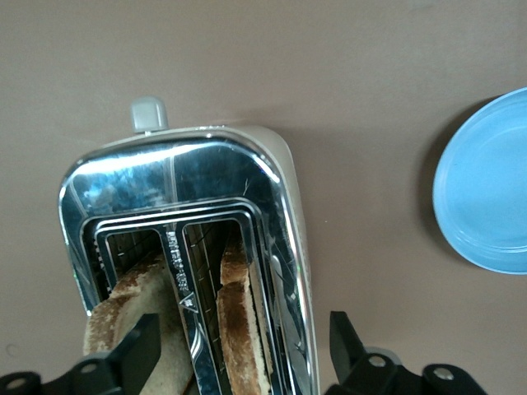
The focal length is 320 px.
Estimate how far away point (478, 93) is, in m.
0.331
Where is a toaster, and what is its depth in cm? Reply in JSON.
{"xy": [165, 189], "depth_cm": 19.0}
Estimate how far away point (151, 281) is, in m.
0.213
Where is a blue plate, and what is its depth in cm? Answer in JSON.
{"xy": [480, 183], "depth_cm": 34.4}
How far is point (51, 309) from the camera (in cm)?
44.0
